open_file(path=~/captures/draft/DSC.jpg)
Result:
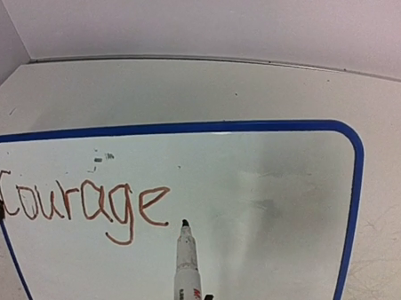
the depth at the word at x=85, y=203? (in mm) 210
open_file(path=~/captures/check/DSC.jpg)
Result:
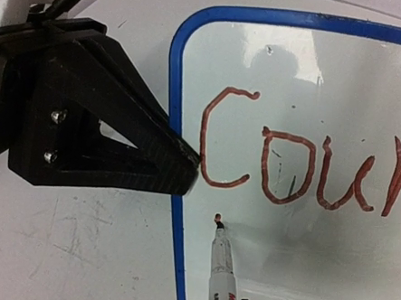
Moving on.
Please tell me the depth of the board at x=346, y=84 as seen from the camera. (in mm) 96
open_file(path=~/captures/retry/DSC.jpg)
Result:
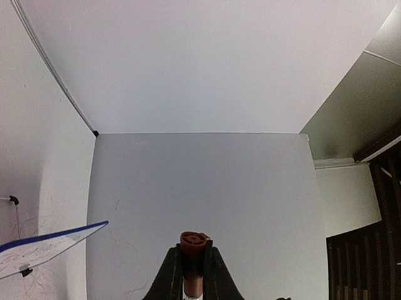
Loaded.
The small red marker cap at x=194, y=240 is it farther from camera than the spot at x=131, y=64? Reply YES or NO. NO.
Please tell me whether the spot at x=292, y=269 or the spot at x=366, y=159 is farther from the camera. spot at x=366, y=159
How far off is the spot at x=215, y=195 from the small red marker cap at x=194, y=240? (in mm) 748
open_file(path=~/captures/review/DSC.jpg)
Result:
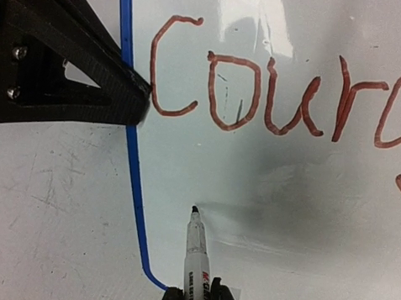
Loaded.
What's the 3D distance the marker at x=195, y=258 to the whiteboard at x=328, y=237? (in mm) 67
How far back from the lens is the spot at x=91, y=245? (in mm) 241
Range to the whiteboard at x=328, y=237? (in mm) 127
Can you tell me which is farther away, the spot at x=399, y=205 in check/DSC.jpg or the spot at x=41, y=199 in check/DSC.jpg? spot at x=41, y=199 in check/DSC.jpg
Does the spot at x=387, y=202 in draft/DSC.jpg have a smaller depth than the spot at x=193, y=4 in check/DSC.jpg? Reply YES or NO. YES.
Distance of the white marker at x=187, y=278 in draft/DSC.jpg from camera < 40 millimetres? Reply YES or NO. NO.
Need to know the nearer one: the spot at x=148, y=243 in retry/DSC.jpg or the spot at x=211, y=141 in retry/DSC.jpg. spot at x=148, y=243 in retry/DSC.jpg
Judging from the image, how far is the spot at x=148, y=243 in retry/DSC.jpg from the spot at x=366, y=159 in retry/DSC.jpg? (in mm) 1756
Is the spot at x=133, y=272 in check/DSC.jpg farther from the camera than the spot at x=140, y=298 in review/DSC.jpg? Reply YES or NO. YES.
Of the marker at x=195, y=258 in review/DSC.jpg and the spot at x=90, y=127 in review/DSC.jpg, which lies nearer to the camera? marker at x=195, y=258 in review/DSC.jpg
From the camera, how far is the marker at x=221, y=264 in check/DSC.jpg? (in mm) 113
